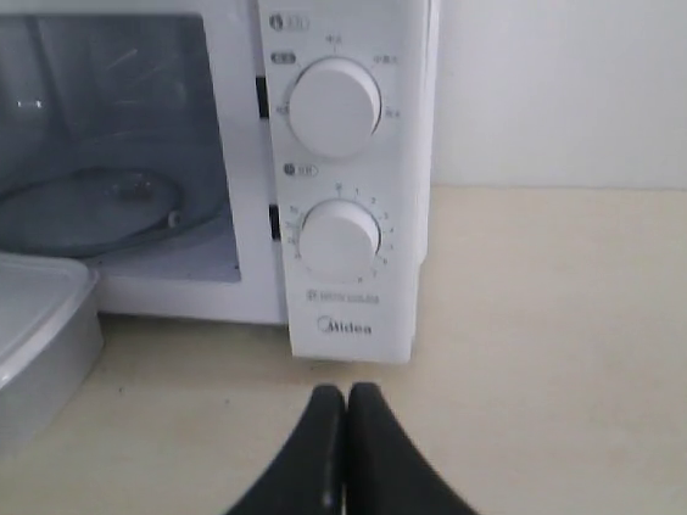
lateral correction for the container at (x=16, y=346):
left
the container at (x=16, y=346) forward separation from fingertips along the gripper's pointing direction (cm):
21.1
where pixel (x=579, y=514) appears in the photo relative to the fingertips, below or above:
below
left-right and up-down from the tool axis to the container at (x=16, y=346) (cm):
left: 18.9 / down: 9.2
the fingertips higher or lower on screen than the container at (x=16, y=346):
lower
